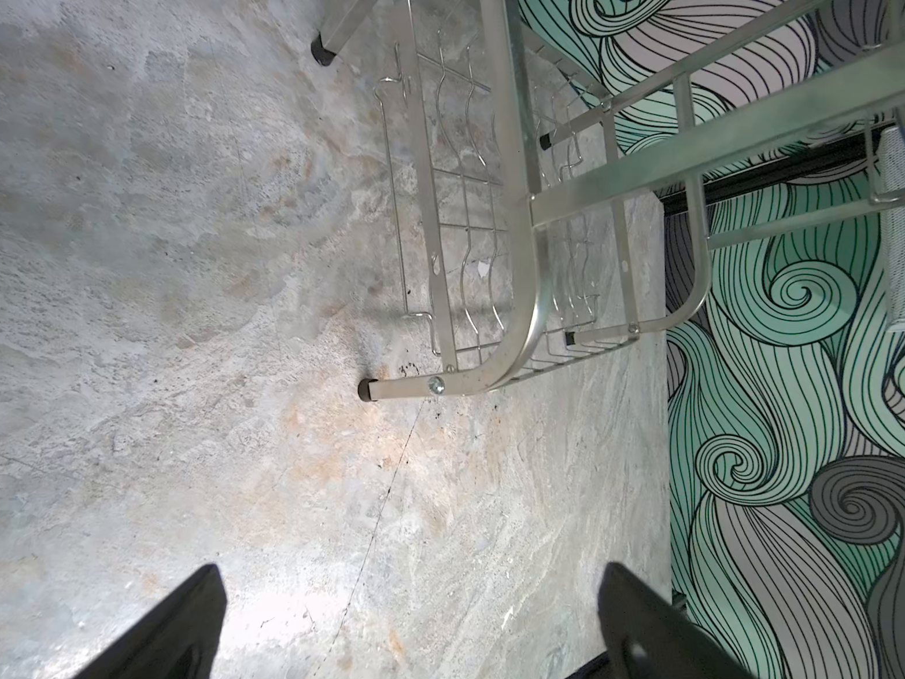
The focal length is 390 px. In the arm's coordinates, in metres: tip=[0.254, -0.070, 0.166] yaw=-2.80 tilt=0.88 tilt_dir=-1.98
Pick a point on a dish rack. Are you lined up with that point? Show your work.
Dish rack: at (525, 184)
Spot straight below the gripper: (222, 487)
Offset right in the picture ~ 0.070 m
Offset up in the picture ~ 0.126 m
Picture right, in the arm's axes = (cos(yaw), sin(yaw)) = (cos(-2.80), sin(-2.80)) = (-0.942, -0.335)
Picture up, in the arm's axes = (-sin(yaw), cos(yaw)) = (0.335, -0.942)
Move = offset right * picture right + offset up * picture up = 0.070 * (-0.942, -0.335) + 0.126 * (0.335, -0.942) = (-0.024, -0.142) m
Target = tip + move = (0.254, -0.070) + (-0.024, -0.142) = (0.230, -0.212) m
Distance to move = sqrt((-0.024)**2 + (-0.142)**2) = 0.144 m
Lined up (within 0.02 m)? 0.144 >= 0.02, so no
